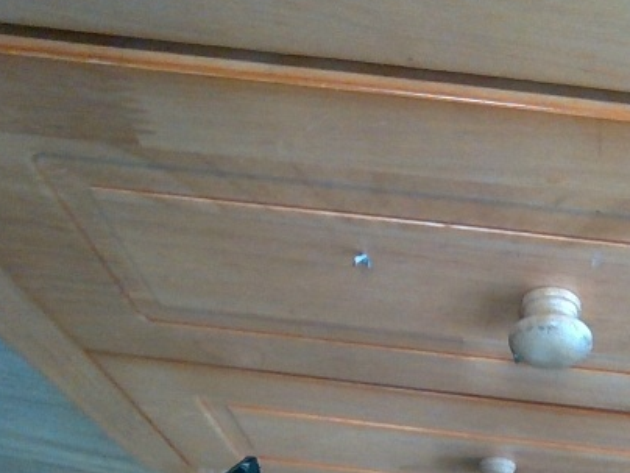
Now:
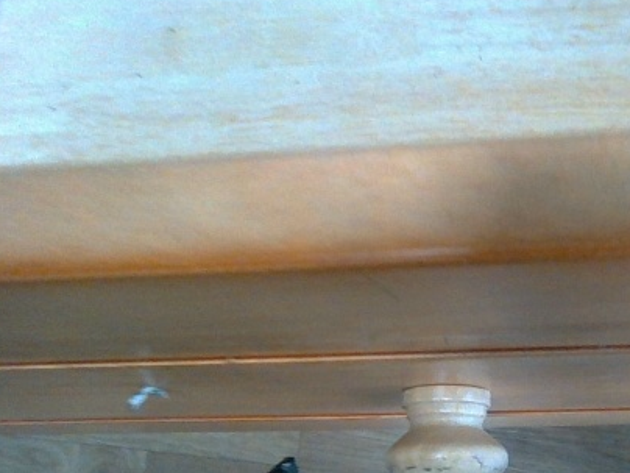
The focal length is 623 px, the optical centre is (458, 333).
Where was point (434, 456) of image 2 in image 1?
moved
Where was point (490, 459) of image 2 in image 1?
moved
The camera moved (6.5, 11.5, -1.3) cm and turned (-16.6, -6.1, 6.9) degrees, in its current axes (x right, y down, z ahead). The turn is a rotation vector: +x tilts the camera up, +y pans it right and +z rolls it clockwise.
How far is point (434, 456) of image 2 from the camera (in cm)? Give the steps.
In image 1: it moved, so can't triangulate
Estimated depth ~ 11.7 cm
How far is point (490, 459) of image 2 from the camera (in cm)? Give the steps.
In image 1: it moved, so can't triangulate
Estimated depth ~ 12.0 cm
